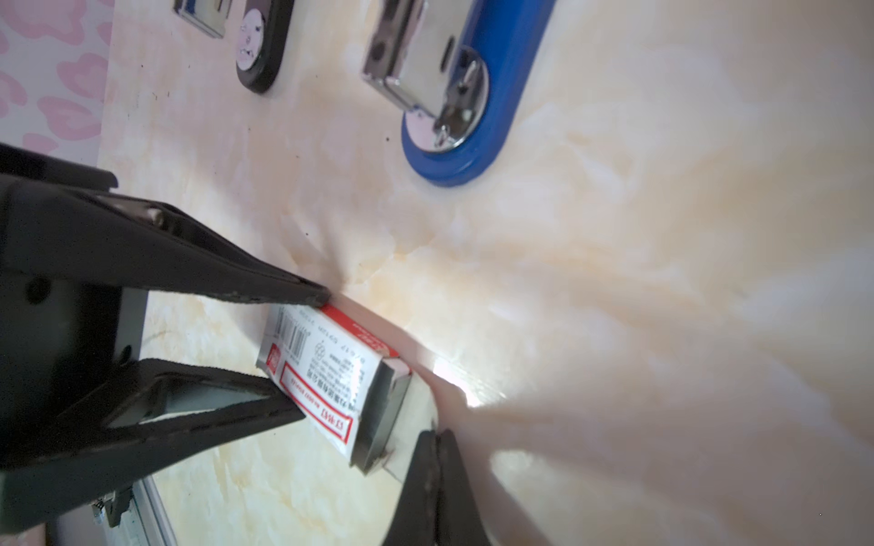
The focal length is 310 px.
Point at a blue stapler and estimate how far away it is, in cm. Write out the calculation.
Location: (450, 52)
Endpoints: (368, 47), (518, 100)
Span in the image = sqrt((518 - 368)^2 + (100 - 47)^2) = 159 px
Real span: about 4.2 cm
Depth = focal length * real span / span in the image = 310 * 4.2 / 159 = 8.2 cm
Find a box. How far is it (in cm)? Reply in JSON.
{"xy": [341, 374], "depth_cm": 10.8}
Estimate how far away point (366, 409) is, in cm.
10.2
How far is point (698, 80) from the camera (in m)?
0.066
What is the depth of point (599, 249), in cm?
7.6
